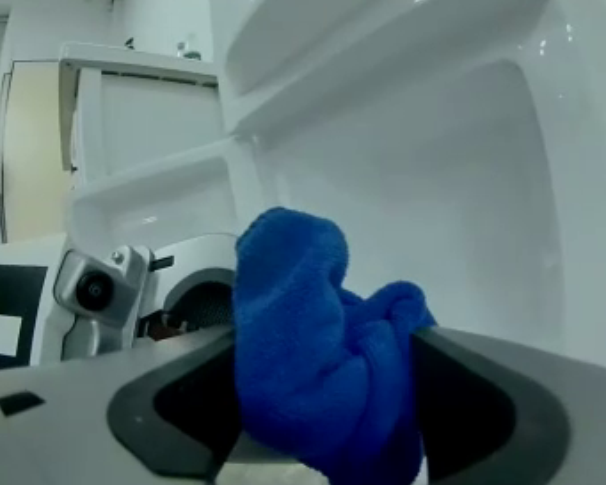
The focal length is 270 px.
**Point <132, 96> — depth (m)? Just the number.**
0.576

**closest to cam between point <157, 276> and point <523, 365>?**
point <523, 365>

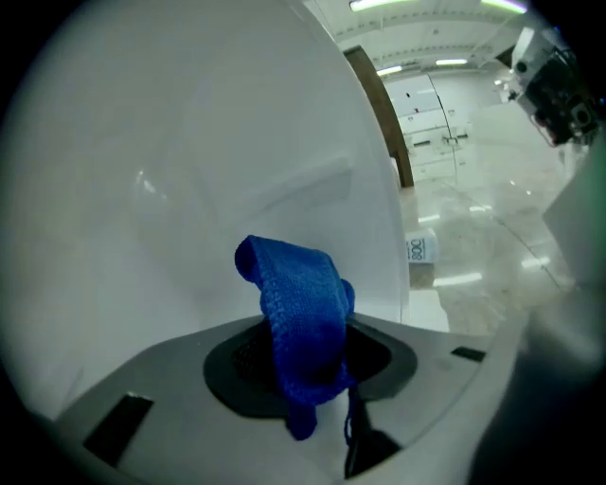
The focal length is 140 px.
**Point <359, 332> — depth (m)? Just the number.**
0.064

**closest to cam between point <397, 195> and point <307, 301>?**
point <307, 301>

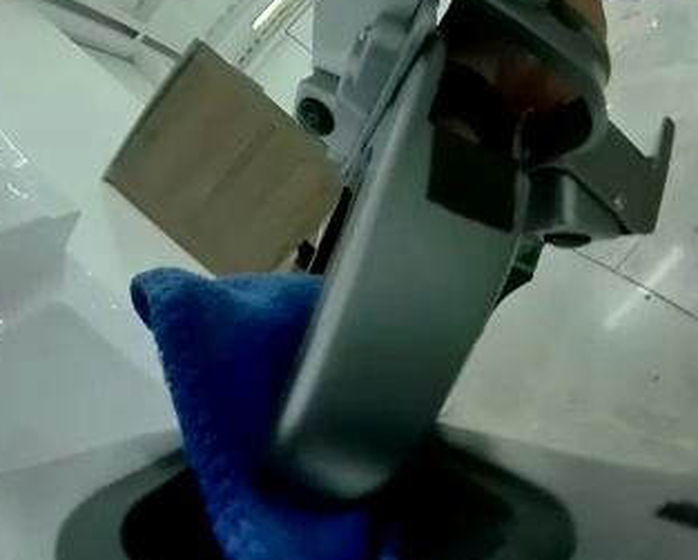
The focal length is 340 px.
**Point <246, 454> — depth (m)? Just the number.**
0.062

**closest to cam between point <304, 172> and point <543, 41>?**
point <543, 41>

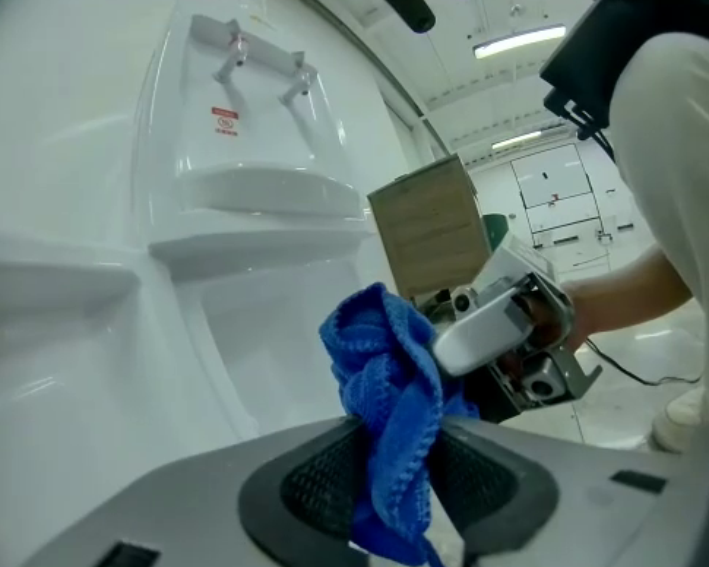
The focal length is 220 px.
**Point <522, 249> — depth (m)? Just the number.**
0.164

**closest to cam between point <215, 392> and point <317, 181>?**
point <215, 392>

